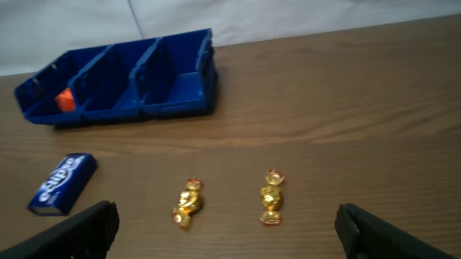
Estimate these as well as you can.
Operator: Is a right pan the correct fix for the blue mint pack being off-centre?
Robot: no
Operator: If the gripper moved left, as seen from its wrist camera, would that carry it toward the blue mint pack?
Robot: yes
